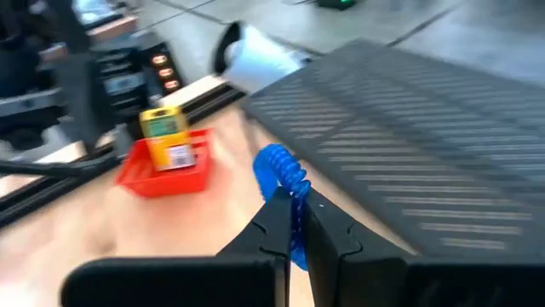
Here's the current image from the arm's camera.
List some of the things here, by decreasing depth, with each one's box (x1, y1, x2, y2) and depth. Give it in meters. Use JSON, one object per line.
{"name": "red plastic bin", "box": [116, 130, 213, 198], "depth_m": 0.503}
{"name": "black slatted panel", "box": [244, 41, 545, 255], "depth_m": 0.235}

